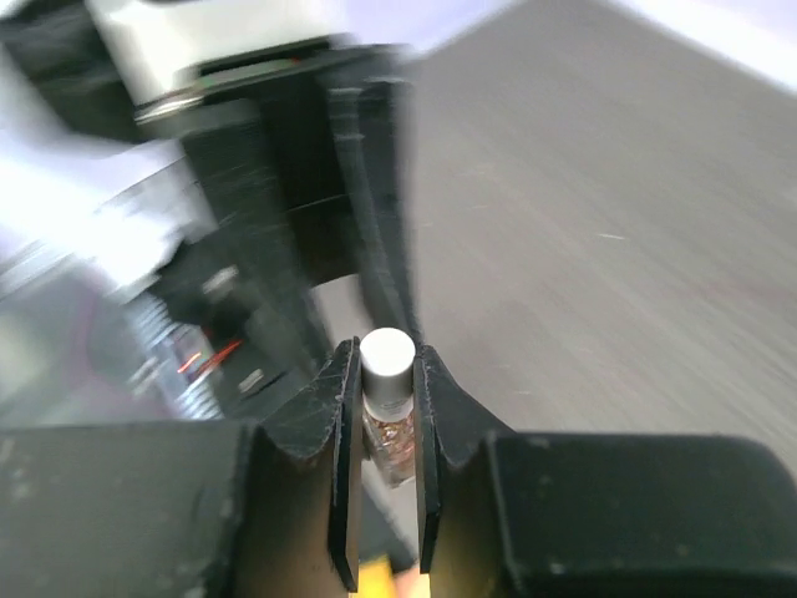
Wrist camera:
How far do the arm's fingertips sit from the white cap @ x=386, y=348? [centimetres]
Roughly 2.0 centimetres.
